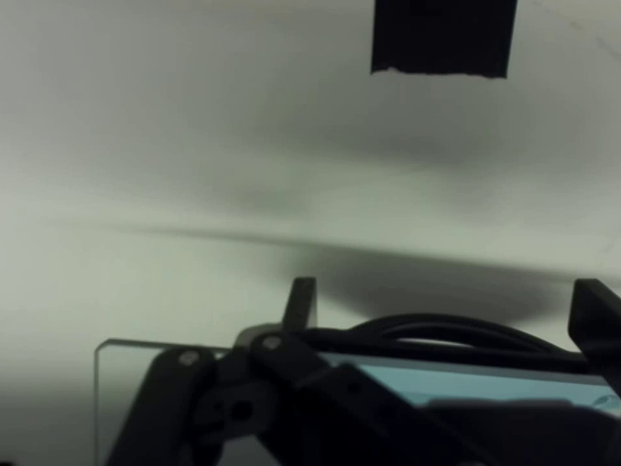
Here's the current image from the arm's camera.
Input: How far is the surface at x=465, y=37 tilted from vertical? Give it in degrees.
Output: 90
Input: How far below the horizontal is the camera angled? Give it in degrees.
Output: 69
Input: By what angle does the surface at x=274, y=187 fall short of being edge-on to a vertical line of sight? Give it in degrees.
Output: 90
